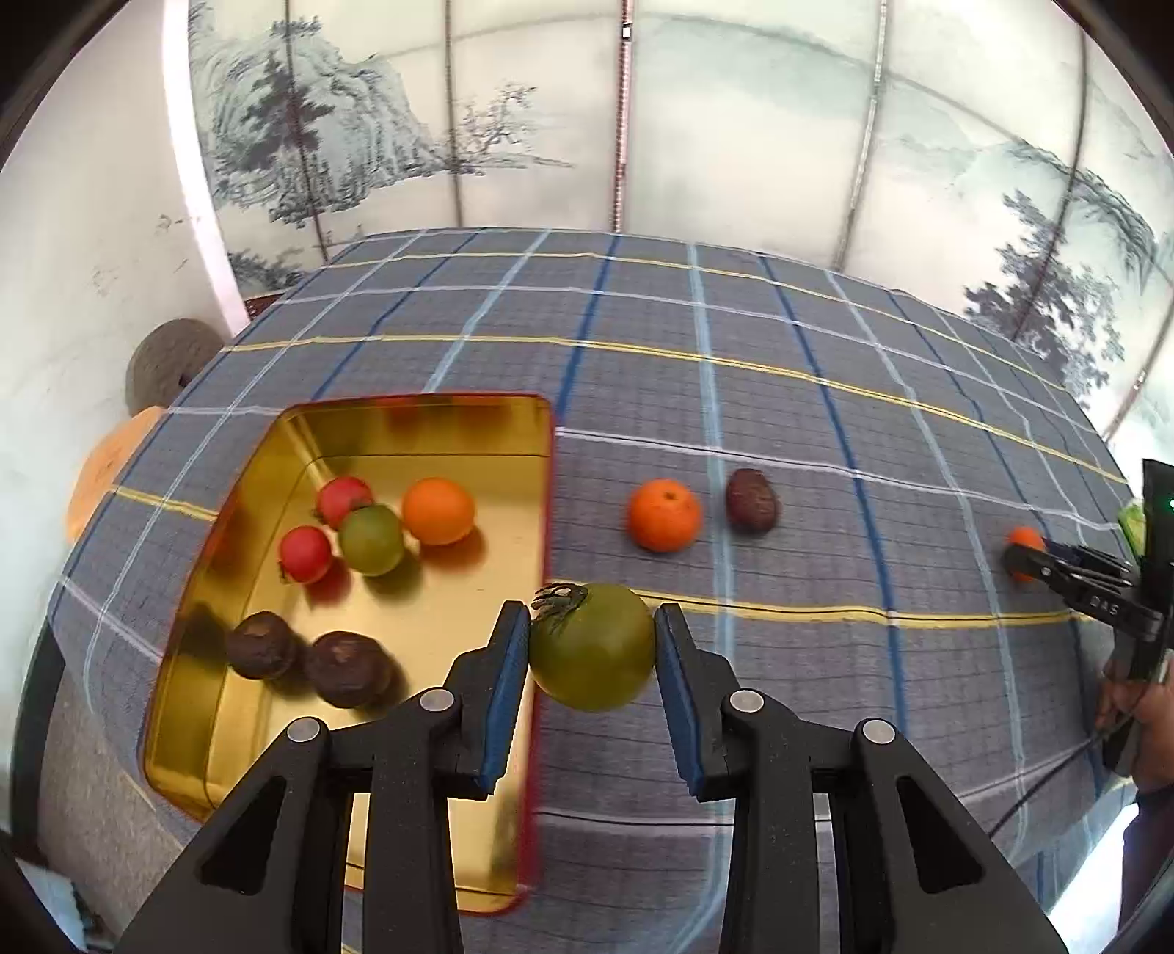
Does the orange fruit at (662, 508) measure less than 0.7 in in width?
A: Yes
B: No
B: No
Relative to the camera, is the green fruit at (593, 641) closer or farther than the dark brown fruit at (752, 505)?
A: farther
B: closer
B: closer
Suppose the orange fruit at (662, 508) doesn't move. Would the green fruit at (593, 641) have to travel farther from the camera or closer to the camera to reach it?
A: farther
B: closer
A: farther
